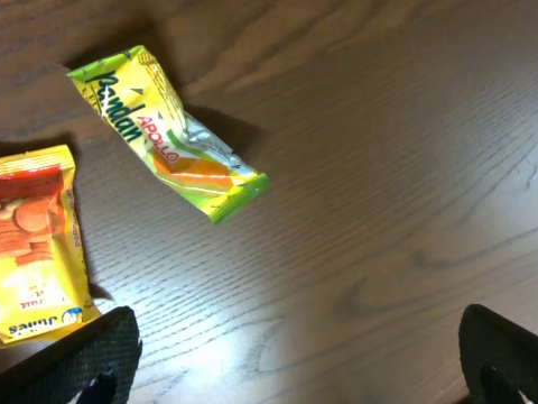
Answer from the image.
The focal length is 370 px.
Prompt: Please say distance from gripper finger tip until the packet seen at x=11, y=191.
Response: Around 193 millimetres, I'd say.

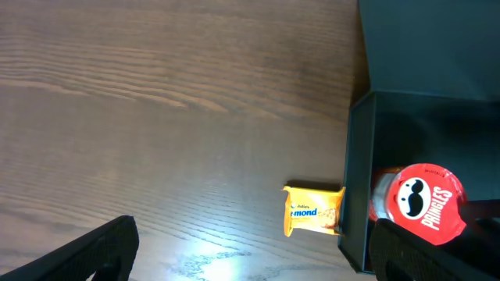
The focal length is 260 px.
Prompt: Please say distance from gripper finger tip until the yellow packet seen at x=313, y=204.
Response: Around 225 millimetres, I'd say.

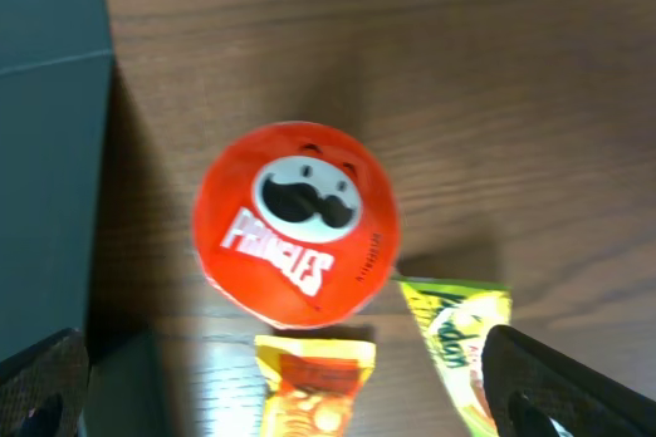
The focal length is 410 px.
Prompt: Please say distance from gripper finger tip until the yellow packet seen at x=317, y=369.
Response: Around 139 millimetres, I'd say.

